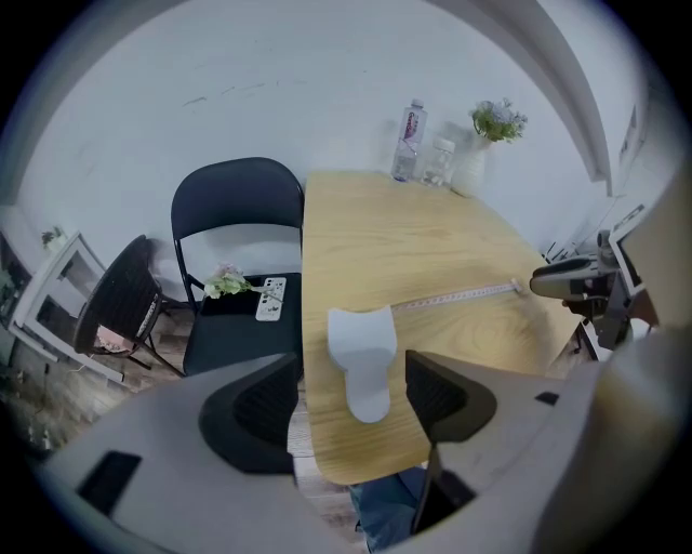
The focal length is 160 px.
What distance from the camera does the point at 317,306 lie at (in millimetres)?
157

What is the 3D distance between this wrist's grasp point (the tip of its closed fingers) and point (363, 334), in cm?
2.7

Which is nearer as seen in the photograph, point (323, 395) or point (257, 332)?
point (323, 395)

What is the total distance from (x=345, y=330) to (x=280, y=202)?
403 millimetres

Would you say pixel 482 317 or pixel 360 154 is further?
pixel 360 154

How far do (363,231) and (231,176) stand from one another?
16.04 inches

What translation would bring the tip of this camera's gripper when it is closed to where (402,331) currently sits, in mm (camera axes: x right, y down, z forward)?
(44, 1, 38)

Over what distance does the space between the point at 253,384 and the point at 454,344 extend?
0.563 feet

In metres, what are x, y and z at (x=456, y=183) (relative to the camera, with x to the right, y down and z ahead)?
(0.347, -0.296, 0.428)

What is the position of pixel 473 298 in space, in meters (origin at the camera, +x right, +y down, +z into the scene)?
(0.160, 0.029, 0.180)

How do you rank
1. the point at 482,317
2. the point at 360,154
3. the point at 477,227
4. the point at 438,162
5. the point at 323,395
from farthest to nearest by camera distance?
the point at 360,154 → the point at 438,162 → the point at 477,227 → the point at 482,317 → the point at 323,395

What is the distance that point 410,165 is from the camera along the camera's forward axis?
15.63 inches

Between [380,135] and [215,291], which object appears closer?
[380,135]

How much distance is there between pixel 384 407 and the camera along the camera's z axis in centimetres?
10.3

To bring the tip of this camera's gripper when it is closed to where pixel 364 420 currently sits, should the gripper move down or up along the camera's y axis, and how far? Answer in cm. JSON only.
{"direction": "down", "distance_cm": 5.3}

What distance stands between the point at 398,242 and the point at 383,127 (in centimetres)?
40.0

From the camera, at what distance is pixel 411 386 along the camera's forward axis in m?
0.077

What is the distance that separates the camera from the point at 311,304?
15.8 cm

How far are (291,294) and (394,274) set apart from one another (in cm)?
40.3

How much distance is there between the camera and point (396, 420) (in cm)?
9.9

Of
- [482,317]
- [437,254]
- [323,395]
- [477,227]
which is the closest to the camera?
[323,395]

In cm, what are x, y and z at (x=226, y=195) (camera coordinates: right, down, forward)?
(-33.9, -22.2, 36.4)

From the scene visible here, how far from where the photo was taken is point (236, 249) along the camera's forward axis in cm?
58.9

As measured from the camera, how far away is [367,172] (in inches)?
18.00

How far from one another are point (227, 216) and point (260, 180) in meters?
0.145

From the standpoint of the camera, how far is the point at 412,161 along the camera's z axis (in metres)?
0.391

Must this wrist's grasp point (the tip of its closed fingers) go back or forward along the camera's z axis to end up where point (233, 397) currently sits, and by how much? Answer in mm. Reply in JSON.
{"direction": "back", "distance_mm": 71}
